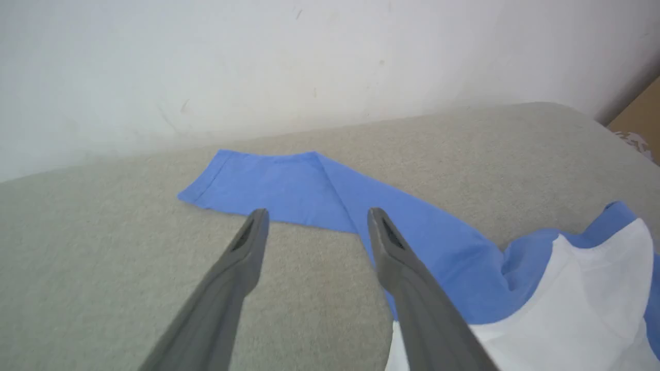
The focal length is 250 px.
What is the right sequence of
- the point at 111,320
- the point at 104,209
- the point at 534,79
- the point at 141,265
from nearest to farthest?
the point at 111,320
the point at 141,265
the point at 104,209
the point at 534,79

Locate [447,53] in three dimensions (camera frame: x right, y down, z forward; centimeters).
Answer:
(23.7, -28.9, 49.6)

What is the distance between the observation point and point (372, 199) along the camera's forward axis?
29.1cm

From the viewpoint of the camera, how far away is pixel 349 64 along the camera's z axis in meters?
0.461

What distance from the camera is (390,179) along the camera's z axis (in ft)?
1.071

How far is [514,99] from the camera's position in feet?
2.123

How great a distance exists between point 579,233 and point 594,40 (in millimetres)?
606

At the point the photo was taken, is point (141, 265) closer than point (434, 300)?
No

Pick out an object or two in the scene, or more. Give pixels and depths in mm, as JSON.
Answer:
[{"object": "sleeve", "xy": [278, 186], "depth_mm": 309}]

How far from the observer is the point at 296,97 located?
0.484 metres

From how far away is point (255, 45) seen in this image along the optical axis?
0.395m

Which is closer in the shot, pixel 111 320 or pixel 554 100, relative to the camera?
pixel 111 320

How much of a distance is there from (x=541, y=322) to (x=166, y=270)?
344 millimetres

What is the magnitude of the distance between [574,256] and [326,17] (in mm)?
448

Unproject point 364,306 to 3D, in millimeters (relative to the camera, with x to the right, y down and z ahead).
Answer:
(31, 98, 224)

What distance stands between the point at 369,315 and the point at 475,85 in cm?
59.5

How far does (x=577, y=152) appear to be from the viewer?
1.305 feet

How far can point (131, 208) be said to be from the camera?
0.934 feet
